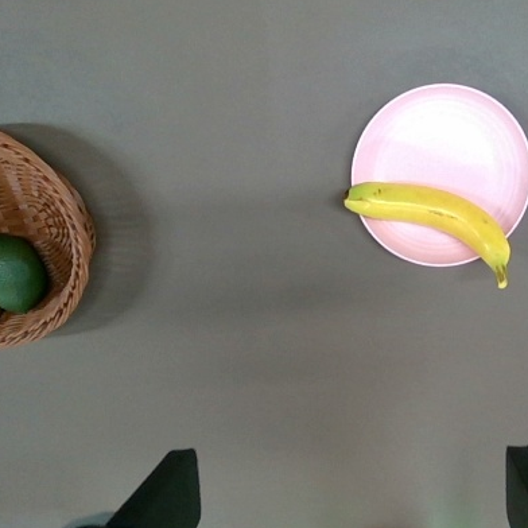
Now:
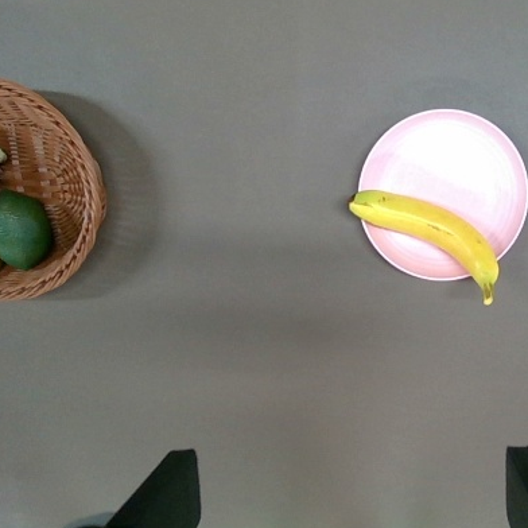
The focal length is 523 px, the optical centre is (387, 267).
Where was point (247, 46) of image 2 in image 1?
[211, 45]
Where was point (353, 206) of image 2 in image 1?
[348, 203]
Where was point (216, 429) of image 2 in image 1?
[243, 439]
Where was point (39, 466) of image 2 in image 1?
[78, 495]
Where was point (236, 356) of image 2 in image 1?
[252, 367]
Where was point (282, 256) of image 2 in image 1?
[282, 261]
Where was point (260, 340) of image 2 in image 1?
[274, 348]
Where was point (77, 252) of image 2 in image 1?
[72, 289]
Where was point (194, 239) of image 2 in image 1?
[190, 255]
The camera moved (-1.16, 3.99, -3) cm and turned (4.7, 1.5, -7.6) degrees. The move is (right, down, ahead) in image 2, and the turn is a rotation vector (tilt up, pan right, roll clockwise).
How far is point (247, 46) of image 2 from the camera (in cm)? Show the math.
Same point in image 1: (211, 45)
Lens distortion: small
Without the rotation = (211, 45) rotated by (-4.7, -1.5, 7.6) degrees = (229, 71)
Shift in y = 71 - 46 = 25 px
Pixels from centre = 71 - 267 = -196 px
Depth = (focal length · move down - pixels from centre · move ahead) / shift = (523 · 3.99 - (-196) · (-3)) / 25 = (2086.77 - 588) / 25 = 1498.77 / 25 = 60.0 cm
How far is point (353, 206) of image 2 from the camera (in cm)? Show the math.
Same point in image 1: (348, 203)
Lens distortion: small
Without the rotation = (348, 203) rotated by (-4.7, -1.5, 7.6) degrees = (340, 241)
Shift in y = 241 - 206 = 35 px
Pixels from centre = 241 - 267 = -26 px
Depth = (focal length · move down - pixels from centre · move ahead) / shift = (523 · 3.99 - (-26) · (-3)) / 35 = (2086.77 - 78) / 35 = 2008.77 / 35 = 57.4 cm
